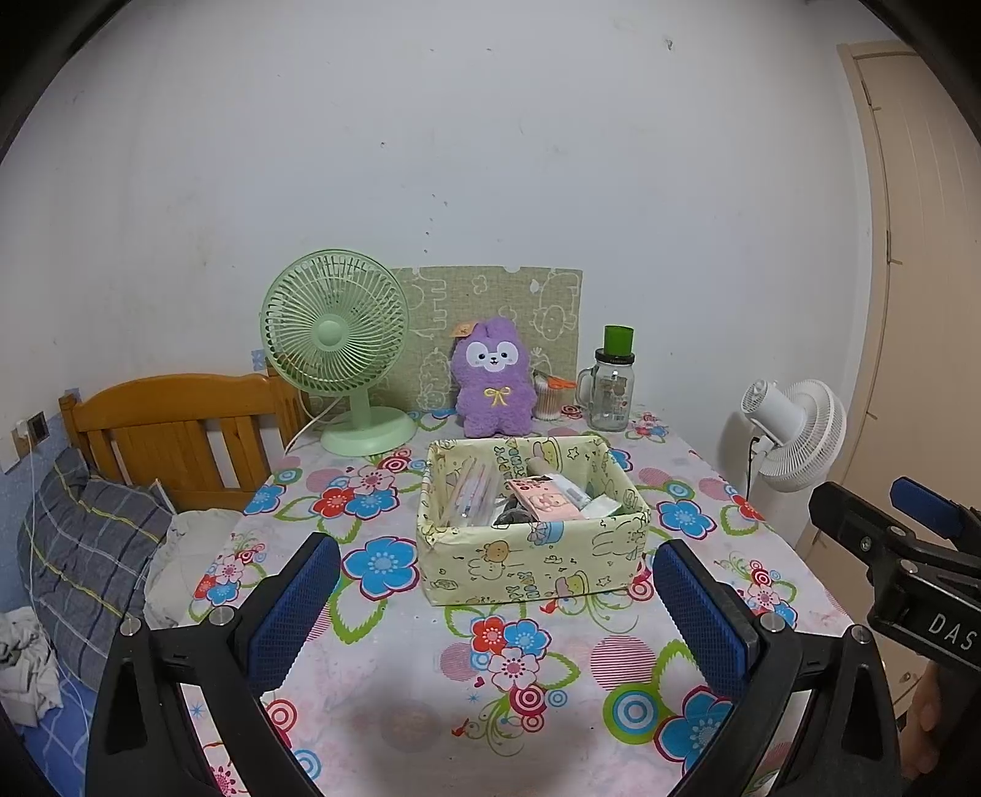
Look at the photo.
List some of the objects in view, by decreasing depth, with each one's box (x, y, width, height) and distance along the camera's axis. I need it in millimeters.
1. white fan: [741, 379, 105, 114], 653 mm
2. glass jar: [576, 348, 59, 84], 645 mm
3. purple plush toy: [451, 317, 85, 121], 639 mm
4. green desk fan: [261, 250, 155, 207], 449 mm
5. pink box: [506, 477, 77, 45], 338 mm

